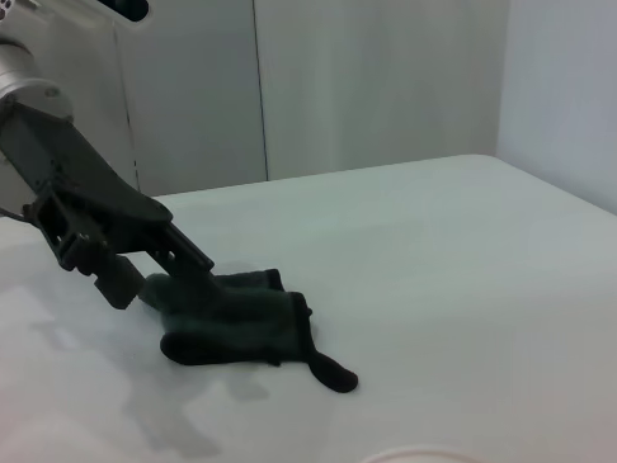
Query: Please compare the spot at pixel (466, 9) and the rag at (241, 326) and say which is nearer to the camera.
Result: The closer one is the rag at (241, 326).
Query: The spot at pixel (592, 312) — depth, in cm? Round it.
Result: Its depth is about 52 cm.
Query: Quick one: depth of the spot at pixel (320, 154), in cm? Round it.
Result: Roughly 170 cm from the viewpoint.
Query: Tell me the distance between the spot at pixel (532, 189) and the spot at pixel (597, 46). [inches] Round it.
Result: Close to 6 in.
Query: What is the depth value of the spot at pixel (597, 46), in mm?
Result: It's roughly 681 mm from the lens.
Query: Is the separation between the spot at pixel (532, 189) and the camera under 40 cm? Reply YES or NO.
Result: NO
